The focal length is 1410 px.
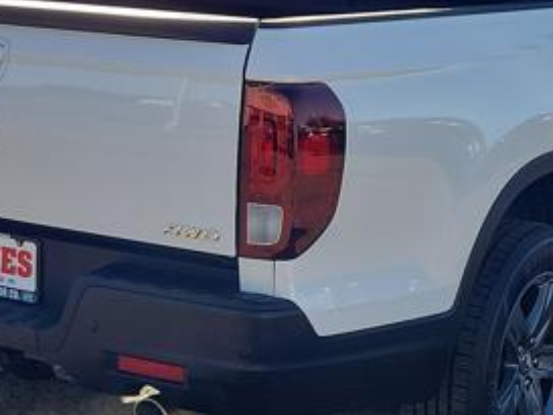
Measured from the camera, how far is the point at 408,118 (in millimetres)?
3393

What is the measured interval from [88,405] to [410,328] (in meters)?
1.69

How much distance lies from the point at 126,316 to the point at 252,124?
564 millimetres

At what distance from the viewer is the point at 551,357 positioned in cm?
422

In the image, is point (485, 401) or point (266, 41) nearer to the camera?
point (266, 41)

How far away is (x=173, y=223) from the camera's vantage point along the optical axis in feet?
11.0

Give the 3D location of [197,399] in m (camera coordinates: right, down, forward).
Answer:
(-0.19, 0.46, 3.39)

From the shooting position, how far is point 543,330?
13.7ft

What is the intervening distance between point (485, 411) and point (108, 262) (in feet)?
3.68

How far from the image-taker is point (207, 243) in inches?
131

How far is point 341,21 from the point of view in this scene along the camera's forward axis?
3337mm

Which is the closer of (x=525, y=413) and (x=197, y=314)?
(x=197, y=314)

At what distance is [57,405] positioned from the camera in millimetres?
4836

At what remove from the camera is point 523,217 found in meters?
4.24

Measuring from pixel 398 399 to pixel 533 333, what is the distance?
2.30 ft

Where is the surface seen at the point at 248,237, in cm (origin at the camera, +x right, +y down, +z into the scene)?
(-7, 7, 326)

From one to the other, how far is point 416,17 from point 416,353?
2.77 ft

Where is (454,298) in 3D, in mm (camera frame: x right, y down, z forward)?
(461, 235, 3627)

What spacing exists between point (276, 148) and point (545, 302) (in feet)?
4.27

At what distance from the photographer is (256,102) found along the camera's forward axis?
3188 mm
